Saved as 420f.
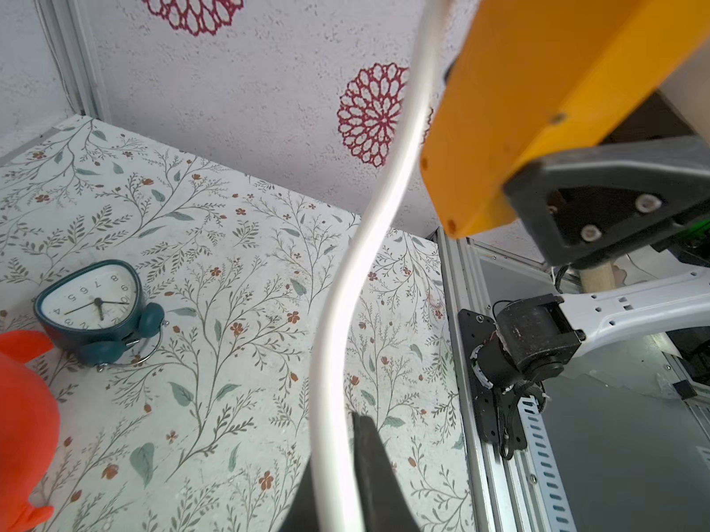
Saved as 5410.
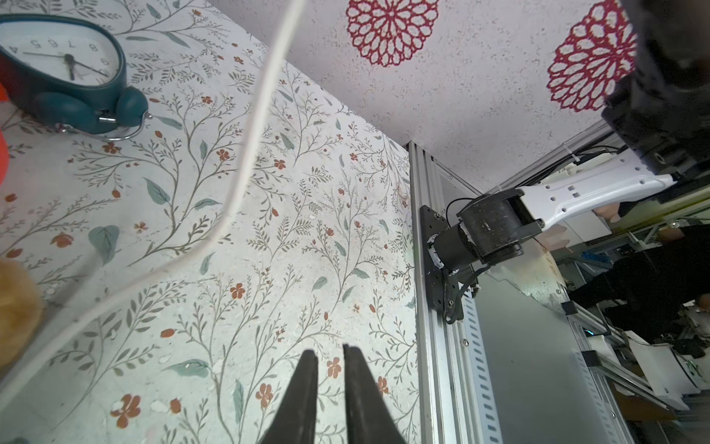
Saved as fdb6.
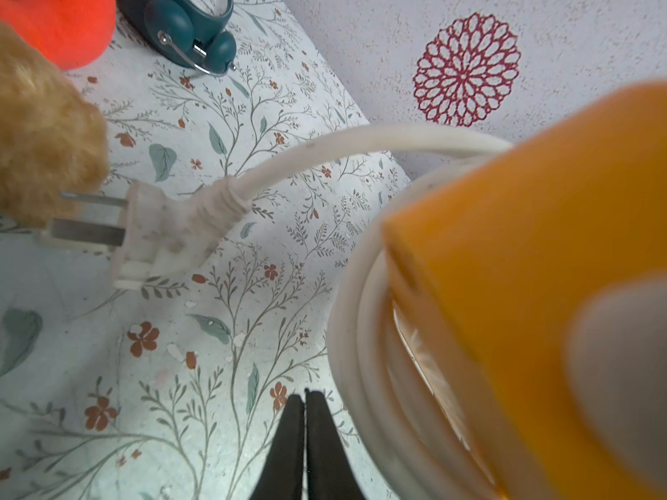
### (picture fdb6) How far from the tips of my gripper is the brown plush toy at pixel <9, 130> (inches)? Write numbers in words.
Six inches.

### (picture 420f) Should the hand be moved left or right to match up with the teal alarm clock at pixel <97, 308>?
Left.

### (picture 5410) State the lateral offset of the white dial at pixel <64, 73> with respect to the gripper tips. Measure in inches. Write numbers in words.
Left nine inches.

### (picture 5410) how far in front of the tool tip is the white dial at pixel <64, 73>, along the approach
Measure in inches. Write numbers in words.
Seven inches.

